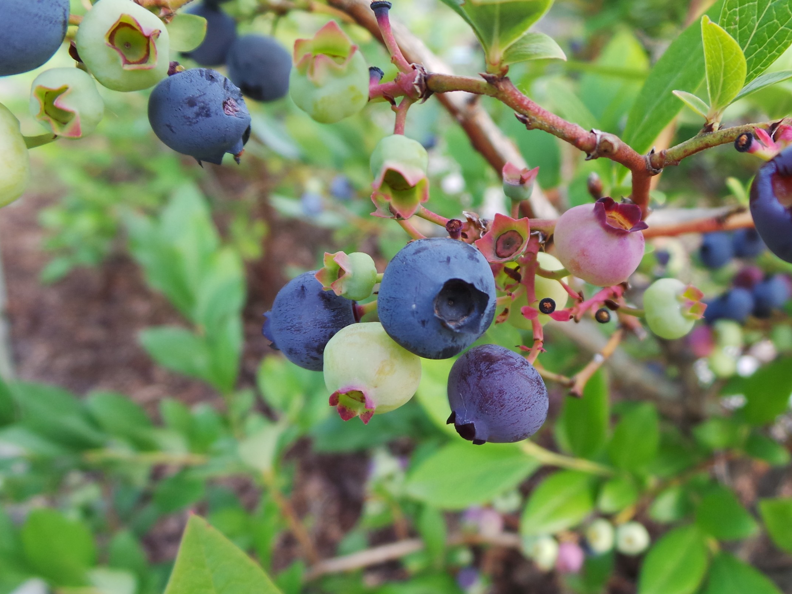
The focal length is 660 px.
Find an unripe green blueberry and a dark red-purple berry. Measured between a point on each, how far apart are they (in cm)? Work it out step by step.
Unripe green blueberry: pixel (329, 76), depth ≈ 7.6 cm
Dark red-purple berry: pixel (496, 396), depth ≈ 7.9 cm
Gap across the image ≈ 4.2 cm
Depth gap = 7.9 - 7.6 = 0.3 cm
Straight-line distance = √(gap across the image² + depth gap²) = √(4.2² + 0.3²) = 4.2 cm
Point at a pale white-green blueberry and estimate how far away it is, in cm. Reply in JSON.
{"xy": [368, 372], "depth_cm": 7.8}
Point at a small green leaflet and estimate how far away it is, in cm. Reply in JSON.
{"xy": [721, 66], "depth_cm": 8.1}
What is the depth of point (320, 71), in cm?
7.5
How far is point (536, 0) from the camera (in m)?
0.08
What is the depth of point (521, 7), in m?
0.08
